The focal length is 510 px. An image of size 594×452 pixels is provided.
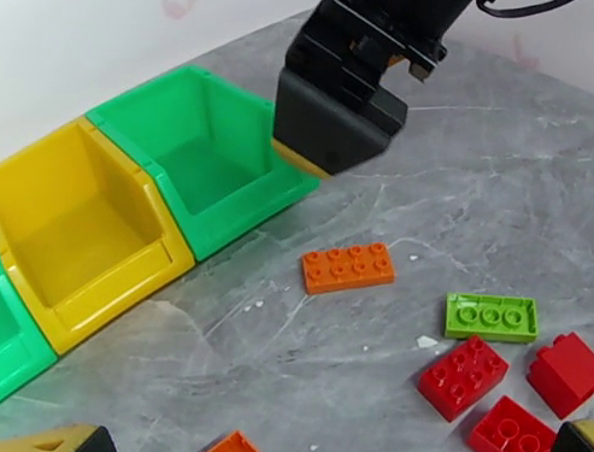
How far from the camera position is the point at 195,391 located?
1.020 ft

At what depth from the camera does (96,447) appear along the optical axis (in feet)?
0.286

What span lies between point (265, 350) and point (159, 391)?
0.077 metres

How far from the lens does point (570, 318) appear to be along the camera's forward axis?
32.0cm

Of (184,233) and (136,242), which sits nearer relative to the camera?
(184,233)

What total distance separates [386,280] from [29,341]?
25.4 cm

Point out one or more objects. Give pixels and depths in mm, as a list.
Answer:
- grey counter (592, 189): 414 mm

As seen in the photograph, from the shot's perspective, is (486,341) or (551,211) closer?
(486,341)

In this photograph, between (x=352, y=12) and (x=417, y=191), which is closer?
(x=352, y=12)

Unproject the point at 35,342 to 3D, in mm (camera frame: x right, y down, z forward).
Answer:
(-173, 77, 292)

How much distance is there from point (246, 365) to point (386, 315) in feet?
0.333

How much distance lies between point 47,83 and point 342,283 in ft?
1.484

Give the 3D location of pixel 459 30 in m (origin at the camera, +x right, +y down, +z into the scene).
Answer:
(0.245, -0.298, 0.701)

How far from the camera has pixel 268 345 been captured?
0.333 metres

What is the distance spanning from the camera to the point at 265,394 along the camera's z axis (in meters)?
0.306

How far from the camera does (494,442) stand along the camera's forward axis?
251 mm

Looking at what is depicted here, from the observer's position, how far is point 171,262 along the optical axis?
34.3 centimetres

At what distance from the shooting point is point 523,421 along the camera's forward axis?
25.4 cm
